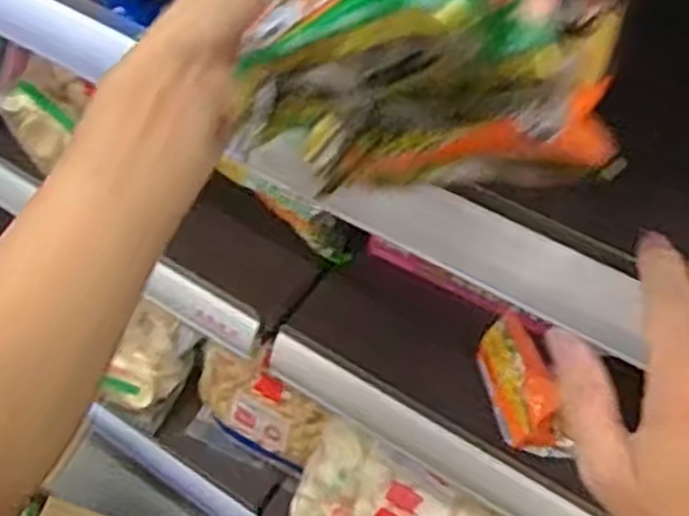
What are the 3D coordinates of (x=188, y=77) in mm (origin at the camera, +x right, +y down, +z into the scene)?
(-70, -81, 376)

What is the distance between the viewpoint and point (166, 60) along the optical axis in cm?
37.4

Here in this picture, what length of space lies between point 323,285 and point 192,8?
0.376 meters

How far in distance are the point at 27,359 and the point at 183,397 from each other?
0.587 m

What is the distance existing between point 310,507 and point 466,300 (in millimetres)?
290

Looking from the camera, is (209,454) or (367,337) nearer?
(367,337)

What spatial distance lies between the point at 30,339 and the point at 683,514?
0.275 metres

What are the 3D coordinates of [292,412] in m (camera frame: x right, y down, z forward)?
(-0.053, 0.157, 0.870)

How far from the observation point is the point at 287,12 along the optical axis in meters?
0.326

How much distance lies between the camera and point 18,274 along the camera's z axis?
1.220ft

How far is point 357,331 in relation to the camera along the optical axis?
2.342ft

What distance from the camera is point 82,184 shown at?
1.227ft

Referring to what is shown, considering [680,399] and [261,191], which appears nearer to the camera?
[680,399]

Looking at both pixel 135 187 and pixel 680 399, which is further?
pixel 135 187

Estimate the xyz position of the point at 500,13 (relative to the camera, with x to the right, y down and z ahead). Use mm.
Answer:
(55, -86, 304)

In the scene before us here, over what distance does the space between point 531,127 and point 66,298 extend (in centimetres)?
21.2

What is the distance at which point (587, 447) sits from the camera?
359 millimetres

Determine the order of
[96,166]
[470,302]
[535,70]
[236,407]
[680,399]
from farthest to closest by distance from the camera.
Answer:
[236,407] > [470,302] > [96,166] > [680,399] > [535,70]

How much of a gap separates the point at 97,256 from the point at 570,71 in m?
0.216

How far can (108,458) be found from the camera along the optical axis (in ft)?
2.853

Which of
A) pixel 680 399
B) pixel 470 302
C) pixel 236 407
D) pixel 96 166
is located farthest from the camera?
pixel 236 407

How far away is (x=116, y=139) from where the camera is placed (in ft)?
1.229

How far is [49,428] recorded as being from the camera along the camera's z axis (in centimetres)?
37.6
